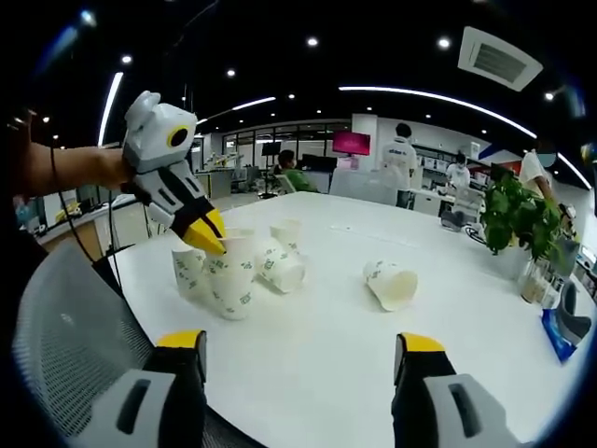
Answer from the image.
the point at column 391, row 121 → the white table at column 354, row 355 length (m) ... 5.774
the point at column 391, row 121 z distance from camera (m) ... 4.197
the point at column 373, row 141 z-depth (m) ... 4.469
